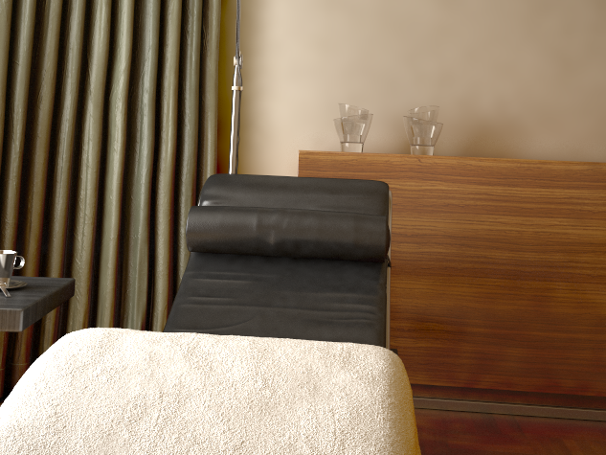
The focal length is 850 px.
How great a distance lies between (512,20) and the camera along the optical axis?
344 centimetres

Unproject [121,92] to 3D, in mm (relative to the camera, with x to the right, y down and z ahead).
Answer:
(-675, -498, 3091)

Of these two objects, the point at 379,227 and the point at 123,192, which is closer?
the point at 379,227

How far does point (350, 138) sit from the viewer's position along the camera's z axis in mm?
3194

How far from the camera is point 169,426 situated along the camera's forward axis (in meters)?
1.24

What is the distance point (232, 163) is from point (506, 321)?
3.69 feet

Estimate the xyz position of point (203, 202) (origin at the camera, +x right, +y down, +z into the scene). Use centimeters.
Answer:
(-30, -8, 253)

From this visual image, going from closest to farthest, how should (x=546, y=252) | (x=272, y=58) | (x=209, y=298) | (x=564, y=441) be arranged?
(x=209, y=298) < (x=564, y=441) < (x=546, y=252) < (x=272, y=58)

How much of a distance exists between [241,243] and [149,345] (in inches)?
37.1

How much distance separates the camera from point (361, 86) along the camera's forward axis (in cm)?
350

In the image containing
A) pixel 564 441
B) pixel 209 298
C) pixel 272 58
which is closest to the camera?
pixel 209 298

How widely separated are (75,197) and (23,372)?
62 centimetres

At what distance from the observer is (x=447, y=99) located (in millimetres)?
3477

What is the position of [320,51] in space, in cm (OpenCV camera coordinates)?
(7, -74, 351)

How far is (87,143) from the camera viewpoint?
307cm

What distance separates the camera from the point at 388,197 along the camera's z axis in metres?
2.53

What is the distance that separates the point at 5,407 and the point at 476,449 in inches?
68.5

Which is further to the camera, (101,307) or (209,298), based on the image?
(101,307)

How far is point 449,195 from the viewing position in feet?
10.0

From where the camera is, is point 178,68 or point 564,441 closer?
point 564,441

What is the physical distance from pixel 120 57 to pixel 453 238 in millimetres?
1391

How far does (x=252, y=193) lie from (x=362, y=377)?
125 centimetres

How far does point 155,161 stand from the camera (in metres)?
3.25
